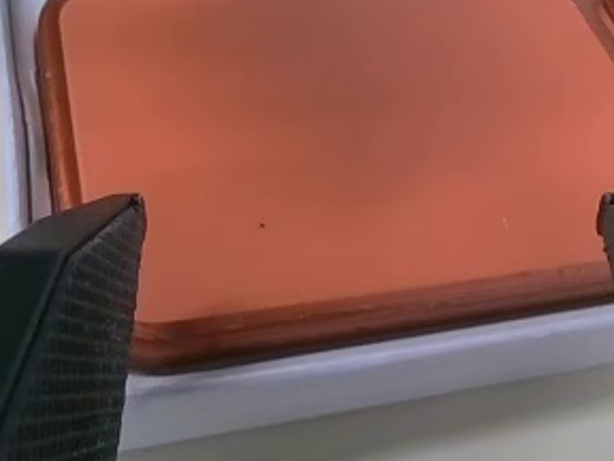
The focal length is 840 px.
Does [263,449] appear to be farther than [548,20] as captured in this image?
No

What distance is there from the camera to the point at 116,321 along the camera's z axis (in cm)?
8.9

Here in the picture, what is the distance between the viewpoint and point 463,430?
14.5cm

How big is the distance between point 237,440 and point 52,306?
73 mm

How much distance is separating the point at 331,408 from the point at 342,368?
13mm

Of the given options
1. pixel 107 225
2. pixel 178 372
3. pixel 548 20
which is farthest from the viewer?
pixel 548 20

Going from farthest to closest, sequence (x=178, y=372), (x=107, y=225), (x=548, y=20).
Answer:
1. (x=548, y=20)
2. (x=178, y=372)
3. (x=107, y=225)

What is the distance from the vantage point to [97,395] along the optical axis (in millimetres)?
80

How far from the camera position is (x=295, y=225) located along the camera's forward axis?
0.452ft

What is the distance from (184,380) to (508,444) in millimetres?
58

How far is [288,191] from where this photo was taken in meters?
0.142

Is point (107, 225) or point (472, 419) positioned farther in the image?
point (472, 419)

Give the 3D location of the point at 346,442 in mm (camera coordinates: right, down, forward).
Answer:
(6, 34, 140)

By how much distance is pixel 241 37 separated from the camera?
163 mm

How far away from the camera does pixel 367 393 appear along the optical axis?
0.140 m

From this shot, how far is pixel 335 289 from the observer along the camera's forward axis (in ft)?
0.433

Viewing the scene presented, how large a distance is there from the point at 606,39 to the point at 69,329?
15.9 cm

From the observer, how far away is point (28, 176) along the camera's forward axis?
0.491ft

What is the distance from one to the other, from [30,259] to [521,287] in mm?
88

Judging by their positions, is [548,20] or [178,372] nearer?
[178,372]

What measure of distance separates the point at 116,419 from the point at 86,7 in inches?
3.87

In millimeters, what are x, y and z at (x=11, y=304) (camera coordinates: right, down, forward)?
(-24, 6, 70)

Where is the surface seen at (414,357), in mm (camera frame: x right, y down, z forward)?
(17, 20, 134)
